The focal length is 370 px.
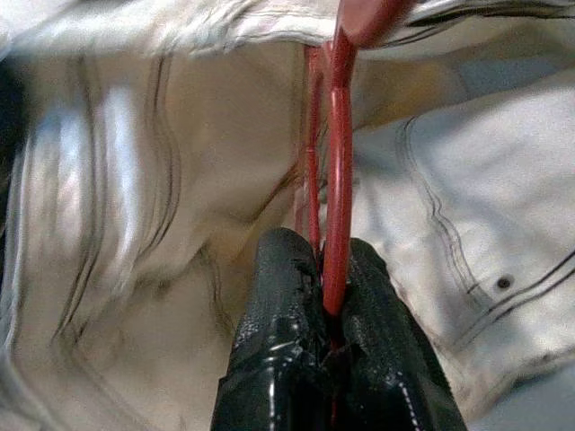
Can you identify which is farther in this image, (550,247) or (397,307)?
(550,247)

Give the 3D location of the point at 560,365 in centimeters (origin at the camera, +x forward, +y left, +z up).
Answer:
(13.3, -10.1, -5.5)

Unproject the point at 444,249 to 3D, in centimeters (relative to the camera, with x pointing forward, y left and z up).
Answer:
(19.6, -8.6, -1.9)

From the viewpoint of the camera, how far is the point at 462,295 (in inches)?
6.96

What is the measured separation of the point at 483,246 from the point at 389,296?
14.0 centimetres

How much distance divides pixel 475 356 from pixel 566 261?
0.181 ft

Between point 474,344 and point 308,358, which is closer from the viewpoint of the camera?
point 308,358

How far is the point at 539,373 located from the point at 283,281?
0.127 m

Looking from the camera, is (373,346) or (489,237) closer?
(373,346)

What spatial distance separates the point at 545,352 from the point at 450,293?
49 millimetres

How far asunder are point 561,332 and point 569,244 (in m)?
0.039

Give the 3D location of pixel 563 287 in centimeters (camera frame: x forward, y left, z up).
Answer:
(14.7, -11.3, -3.0)

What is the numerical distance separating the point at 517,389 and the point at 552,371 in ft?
0.047

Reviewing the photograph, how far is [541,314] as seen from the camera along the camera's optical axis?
0.147 meters

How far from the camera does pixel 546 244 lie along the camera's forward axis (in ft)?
0.529

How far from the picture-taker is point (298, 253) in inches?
3.06

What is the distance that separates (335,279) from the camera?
0.217 feet

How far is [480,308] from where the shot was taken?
0.167 meters

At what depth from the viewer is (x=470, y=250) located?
0.186 metres

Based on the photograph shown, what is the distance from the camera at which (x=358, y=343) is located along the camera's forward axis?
0.060 metres

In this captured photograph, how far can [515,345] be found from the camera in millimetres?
148
